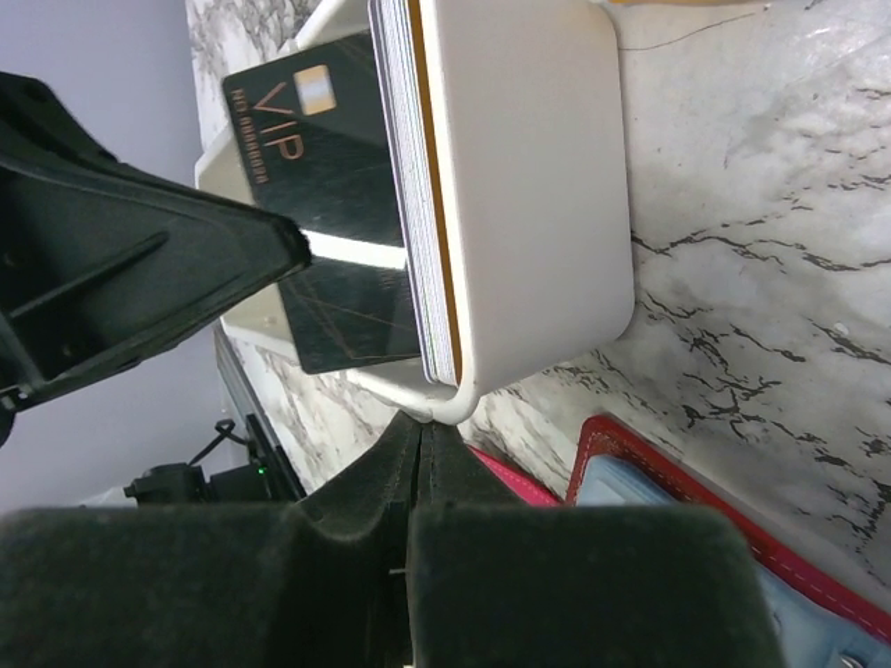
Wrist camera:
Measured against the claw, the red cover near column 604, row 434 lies right.
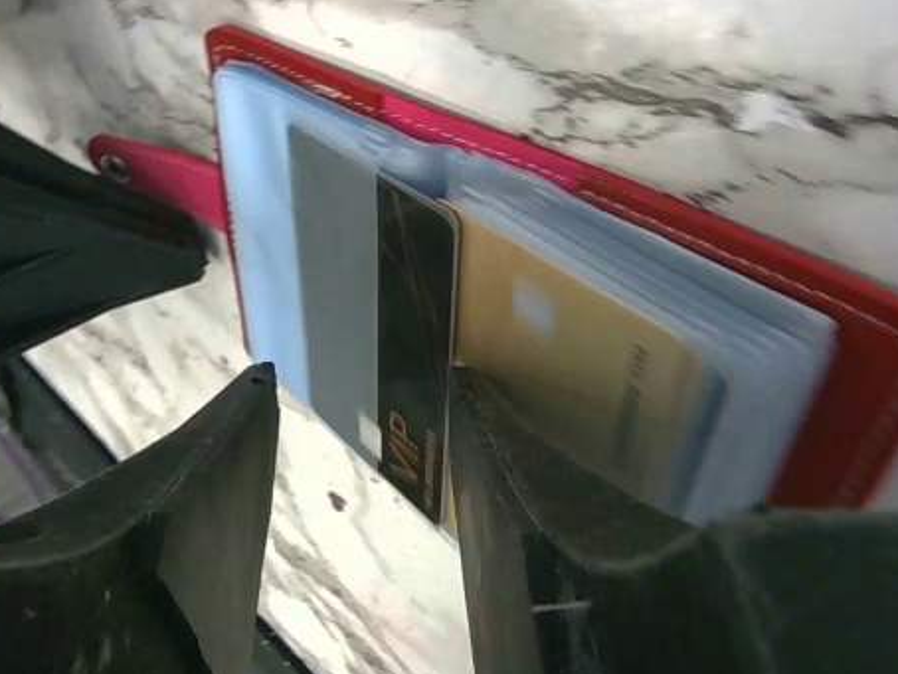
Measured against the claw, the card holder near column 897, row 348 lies right.
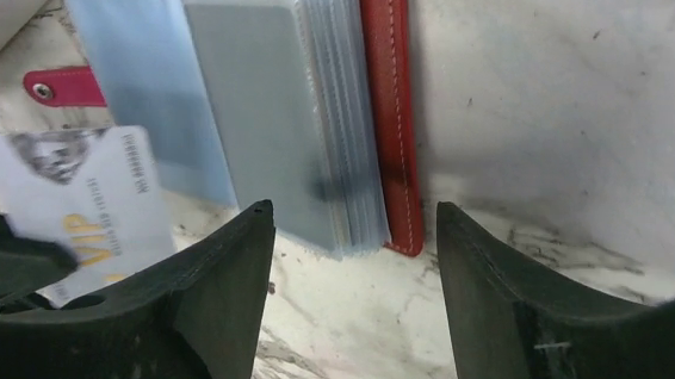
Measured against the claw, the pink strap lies left.
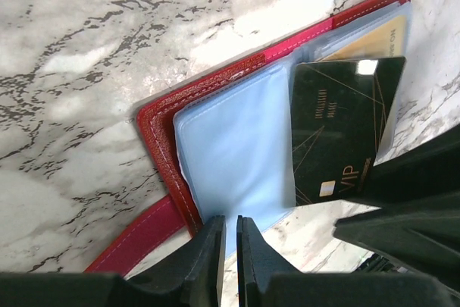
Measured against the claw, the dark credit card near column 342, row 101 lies right.
